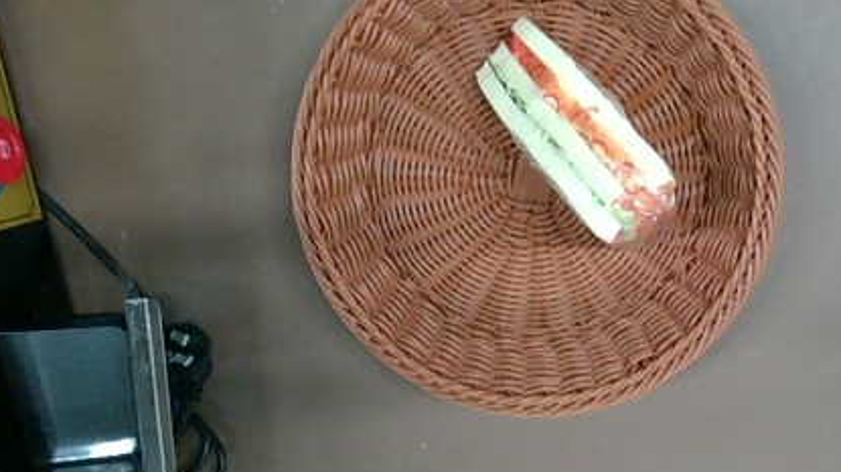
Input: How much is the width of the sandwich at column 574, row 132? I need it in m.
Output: Approximately 0.051 m
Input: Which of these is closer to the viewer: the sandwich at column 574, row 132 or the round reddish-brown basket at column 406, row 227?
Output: The sandwich
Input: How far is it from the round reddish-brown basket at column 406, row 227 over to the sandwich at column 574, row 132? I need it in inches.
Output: Approximately 5.9 in
